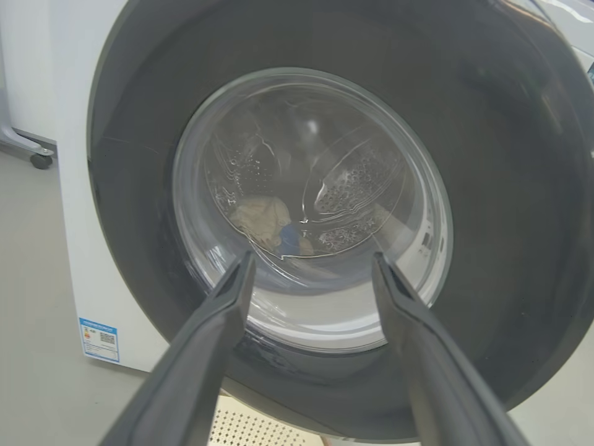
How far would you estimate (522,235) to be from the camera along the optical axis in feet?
0.666

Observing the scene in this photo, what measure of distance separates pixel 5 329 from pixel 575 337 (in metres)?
0.899

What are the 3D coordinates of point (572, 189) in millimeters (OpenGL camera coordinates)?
(174, 21, -178)

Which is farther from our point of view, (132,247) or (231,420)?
(231,420)

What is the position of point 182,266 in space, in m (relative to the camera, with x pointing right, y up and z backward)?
(-0.148, -0.057, -0.399)

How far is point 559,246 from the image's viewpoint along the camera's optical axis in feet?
0.629

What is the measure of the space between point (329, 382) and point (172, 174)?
297 mm

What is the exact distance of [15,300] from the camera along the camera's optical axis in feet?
2.196

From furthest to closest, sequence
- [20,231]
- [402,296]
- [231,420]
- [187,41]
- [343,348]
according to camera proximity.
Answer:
[20,231] → [231,420] → [343,348] → [187,41] → [402,296]

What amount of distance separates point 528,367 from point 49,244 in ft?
3.426

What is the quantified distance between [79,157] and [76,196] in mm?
60

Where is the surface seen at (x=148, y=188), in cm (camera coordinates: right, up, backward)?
(-17.0, 3.9, -35.3)

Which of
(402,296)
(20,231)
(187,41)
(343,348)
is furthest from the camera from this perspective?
(20,231)

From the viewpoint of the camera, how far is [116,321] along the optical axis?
515 mm

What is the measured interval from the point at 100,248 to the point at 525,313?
0.497 meters

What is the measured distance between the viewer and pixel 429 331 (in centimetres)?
6.8

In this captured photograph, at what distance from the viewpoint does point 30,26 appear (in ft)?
2.982

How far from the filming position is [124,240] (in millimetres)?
375

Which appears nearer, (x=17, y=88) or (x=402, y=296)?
(x=402, y=296)

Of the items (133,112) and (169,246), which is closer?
(133,112)

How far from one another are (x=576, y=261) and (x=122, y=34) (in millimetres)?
396

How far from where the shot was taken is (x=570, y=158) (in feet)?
0.568

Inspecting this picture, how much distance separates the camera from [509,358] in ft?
0.762
